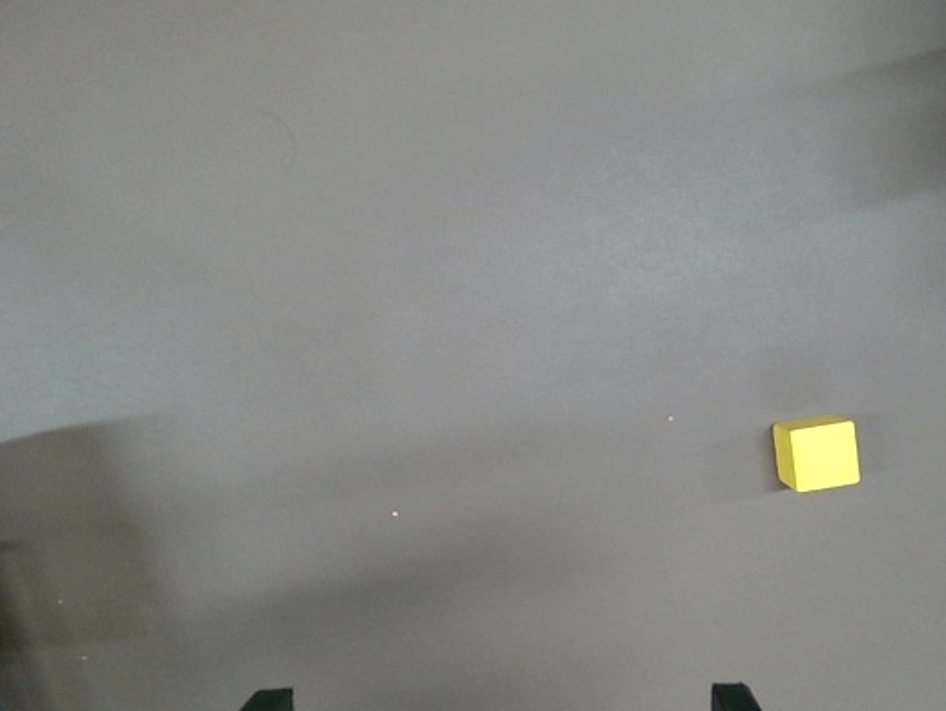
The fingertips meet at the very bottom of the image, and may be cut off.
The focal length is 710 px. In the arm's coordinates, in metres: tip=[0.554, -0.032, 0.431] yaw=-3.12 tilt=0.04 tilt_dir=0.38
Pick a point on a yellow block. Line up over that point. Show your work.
Yellow block: pixel (815, 448)
Spot straight below the gripper: (553, 444)
Error right in the image ≈ 0.203 m
Error up in the image ≈ 0.003 m
Image right, in the arm's axes = (cos(yaw), sin(yaw)) = (cos(-3.12), sin(-3.12)) = (-1.000, -0.022)
Image up, in the arm's axes = (-sin(yaw), cos(yaw)) = (0.022, -1.000)
Move = error right · image right + error up · image up = 0.203 · (-1.000, -0.022) + 0.003 · (0.022, -1.000) = (-0.203, -0.007) m
Target = tip + move = (0.554, -0.032) + (-0.203, -0.007) = (0.351, -0.039) m
Length of the move = √((-0.203)² + (-0.007)²) = 0.203 m
Lined up to begin with (within 0.02 m)? 0.203 ≥ 0.02, so no
